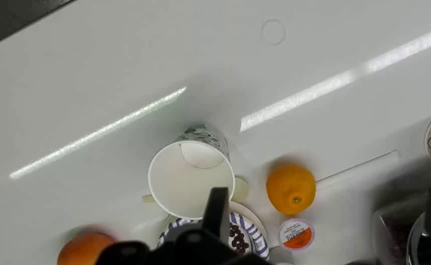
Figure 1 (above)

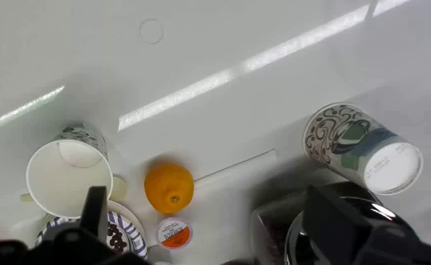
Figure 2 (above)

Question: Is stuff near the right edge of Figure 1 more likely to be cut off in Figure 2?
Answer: no

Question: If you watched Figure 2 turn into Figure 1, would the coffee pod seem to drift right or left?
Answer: right

